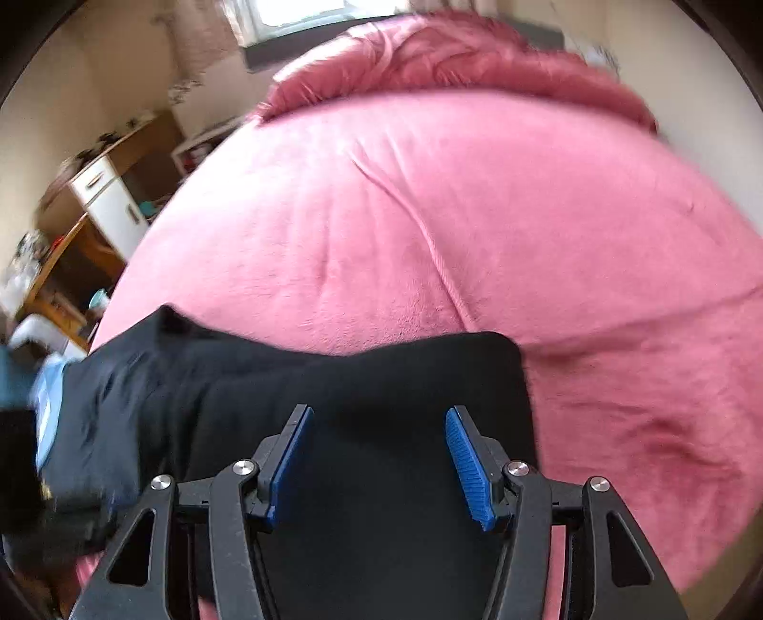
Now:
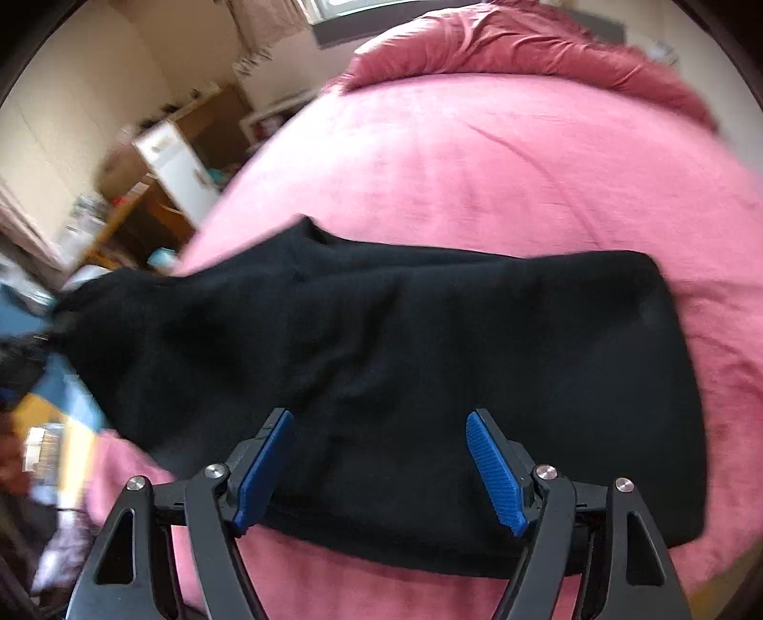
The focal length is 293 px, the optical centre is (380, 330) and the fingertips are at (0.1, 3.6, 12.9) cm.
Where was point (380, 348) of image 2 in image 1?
[193, 453]
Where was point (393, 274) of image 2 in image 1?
[202, 385]
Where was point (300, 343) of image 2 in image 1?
[146, 453]
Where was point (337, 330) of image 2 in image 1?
[167, 440]
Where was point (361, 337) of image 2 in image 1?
[179, 446]
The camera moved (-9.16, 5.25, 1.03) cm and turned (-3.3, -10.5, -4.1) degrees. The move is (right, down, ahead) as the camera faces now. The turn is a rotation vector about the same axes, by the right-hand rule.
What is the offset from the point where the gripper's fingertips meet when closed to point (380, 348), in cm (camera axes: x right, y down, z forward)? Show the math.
In image 1: (193, 453)
Lens distortion: too large to triangulate
Depth by eye ~ 16.5 cm
Right of the camera = (x - centre x) * depth / focal length = (380 - 380) * 16.5 / 293 = 0.0 cm
Down from the camera = (y - centre y) * depth / focal length = (348 - 330) * 16.5 / 293 = 1.0 cm
Offset = (right, down, depth) - fingertips = (0.0, 1.0, 16.5) - (0.1, 3.6, 12.9) = (-0.1, -2.6, 3.6) cm
Between the fingers? no
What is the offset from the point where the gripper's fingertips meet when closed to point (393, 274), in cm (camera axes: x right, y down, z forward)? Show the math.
In image 1: (202, 385)
Lens distortion: too large to triangulate
Depth by eye ~ 17.9 cm
Right of the camera = (x - centre x) * depth / focal length = (393 - 380) * 17.9 / 293 = 0.8 cm
Down from the camera = (y - centre y) * depth / focal length = (274 - 330) * 17.9 / 293 = -3.4 cm
Offset = (right, down, depth) - fingertips = (0.8, -3.4, 17.9) - (0.1, 3.6, 12.9) = (0.7, -7.0, 5.0) cm
Between the fingers? no
